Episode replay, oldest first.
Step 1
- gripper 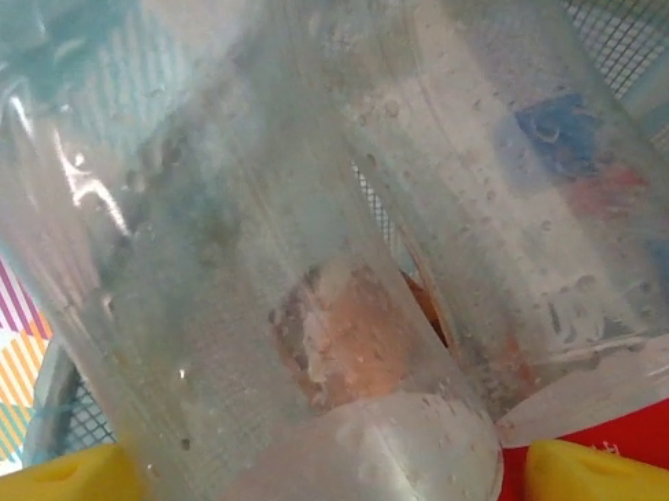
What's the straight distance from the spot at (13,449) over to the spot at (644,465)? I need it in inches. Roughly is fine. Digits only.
23

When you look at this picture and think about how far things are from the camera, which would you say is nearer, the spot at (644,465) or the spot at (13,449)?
spot at (644,465)

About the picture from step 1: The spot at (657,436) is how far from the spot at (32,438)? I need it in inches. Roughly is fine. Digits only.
6

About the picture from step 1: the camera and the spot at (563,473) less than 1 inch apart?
No.

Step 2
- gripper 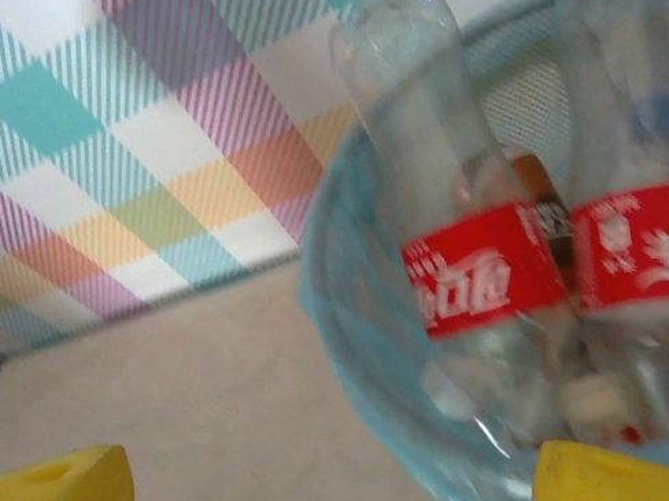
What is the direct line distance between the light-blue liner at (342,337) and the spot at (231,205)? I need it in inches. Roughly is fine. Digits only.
18

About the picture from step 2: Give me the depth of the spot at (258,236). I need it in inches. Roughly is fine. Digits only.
27

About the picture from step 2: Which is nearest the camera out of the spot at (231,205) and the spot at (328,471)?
spot at (328,471)

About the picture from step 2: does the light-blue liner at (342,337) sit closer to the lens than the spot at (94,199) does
Yes.

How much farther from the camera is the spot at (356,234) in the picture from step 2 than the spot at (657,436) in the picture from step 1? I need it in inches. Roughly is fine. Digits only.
7

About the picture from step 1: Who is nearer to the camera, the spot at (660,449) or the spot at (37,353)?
spot at (660,449)

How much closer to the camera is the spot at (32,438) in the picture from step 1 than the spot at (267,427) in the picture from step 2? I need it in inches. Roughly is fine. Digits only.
16

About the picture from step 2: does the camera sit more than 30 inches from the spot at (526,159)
No.

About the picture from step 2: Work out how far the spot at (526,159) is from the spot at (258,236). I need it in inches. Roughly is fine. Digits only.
17

